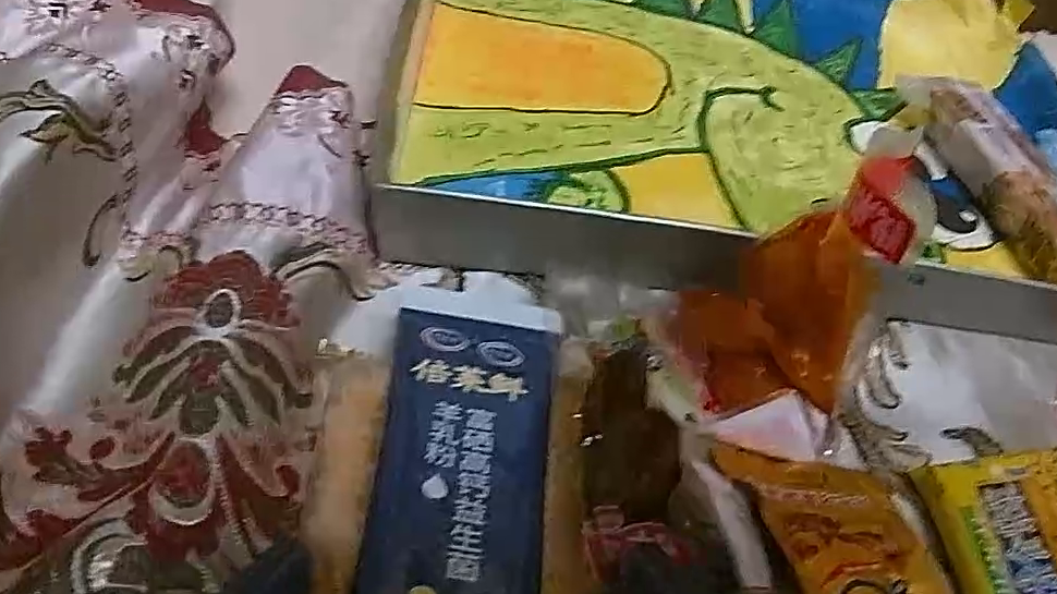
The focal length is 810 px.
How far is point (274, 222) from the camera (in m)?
0.25
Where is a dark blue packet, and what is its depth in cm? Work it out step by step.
Location: (448, 583)
Endpoints: (363, 541), (540, 572)
Size in the image = sqrt((540 - 363)^2 + (572 - 541)^2) = 180 px
Physical size: about 3.7 cm
Depth = focal length * physical size / size in the image = 810 * 3.7 / 180 = 16.6 cm
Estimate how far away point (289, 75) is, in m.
0.29
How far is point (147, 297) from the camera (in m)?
0.23
